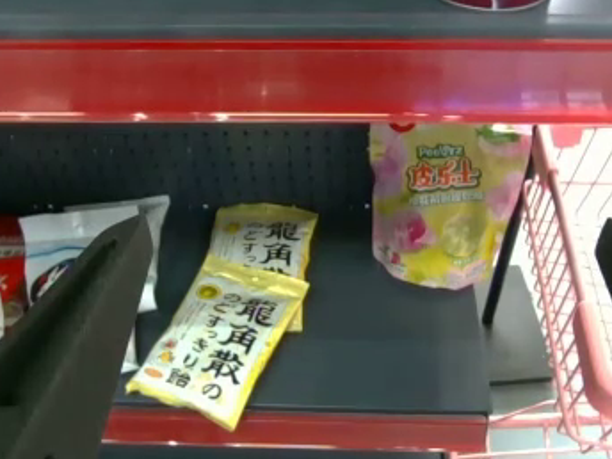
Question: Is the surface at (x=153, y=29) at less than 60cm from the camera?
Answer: Yep.

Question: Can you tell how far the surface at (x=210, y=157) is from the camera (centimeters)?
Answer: 75cm.

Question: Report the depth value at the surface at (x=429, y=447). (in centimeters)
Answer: 61cm.

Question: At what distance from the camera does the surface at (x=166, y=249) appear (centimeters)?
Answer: 76cm.

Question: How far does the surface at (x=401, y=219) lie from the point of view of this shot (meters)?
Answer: 0.67m.

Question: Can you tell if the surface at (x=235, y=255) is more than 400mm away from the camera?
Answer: Yep.

